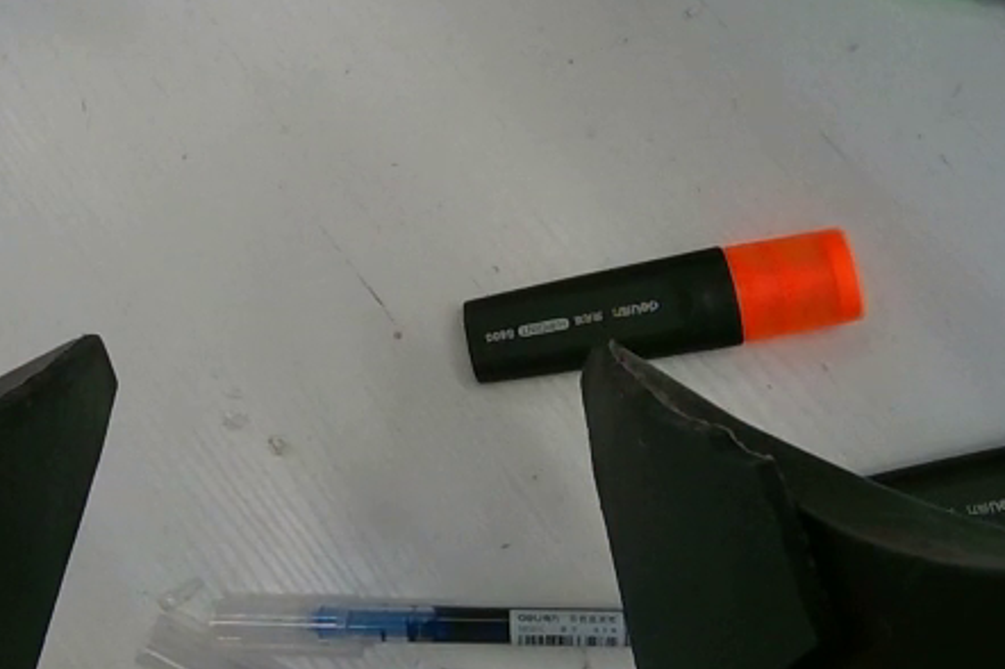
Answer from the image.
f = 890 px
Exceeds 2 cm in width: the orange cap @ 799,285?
Yes.

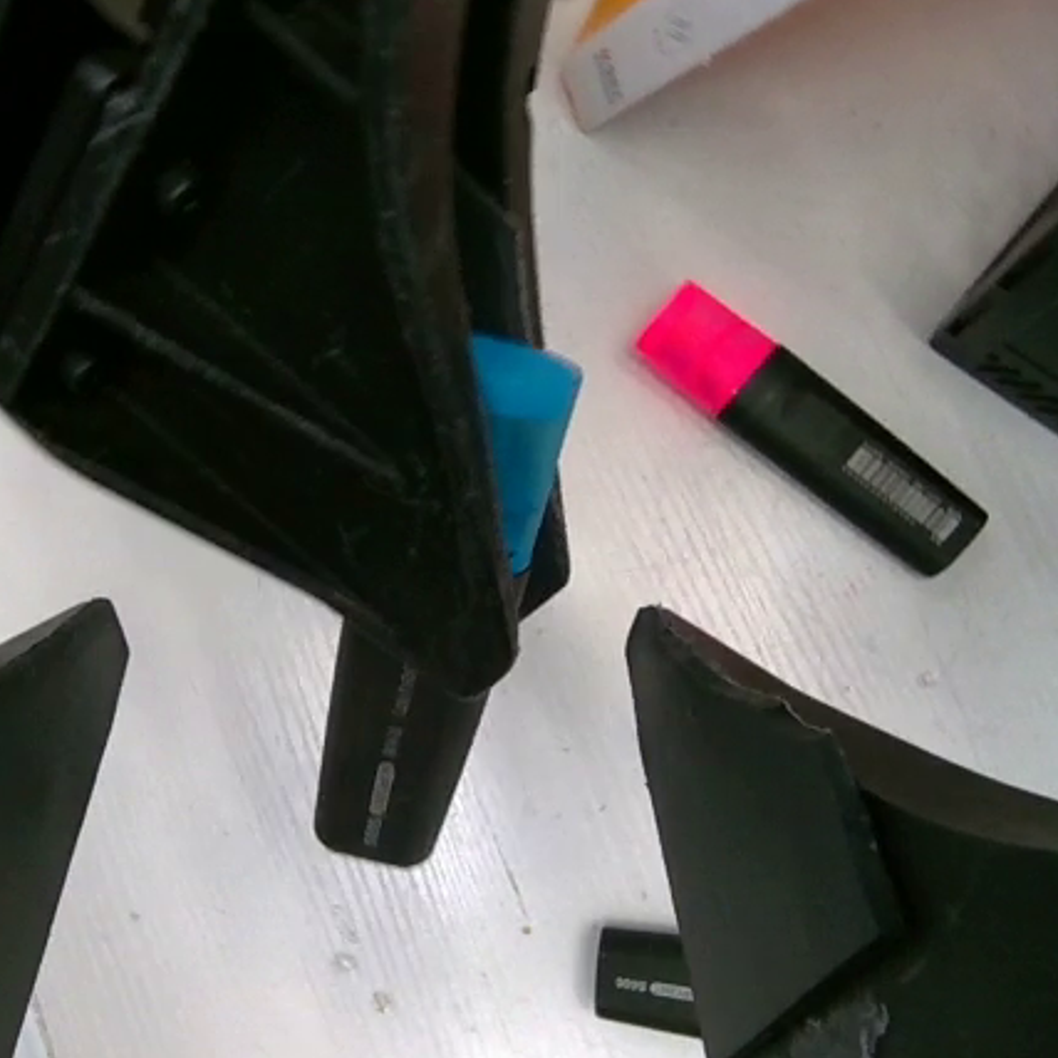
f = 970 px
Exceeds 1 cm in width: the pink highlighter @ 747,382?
Yes.

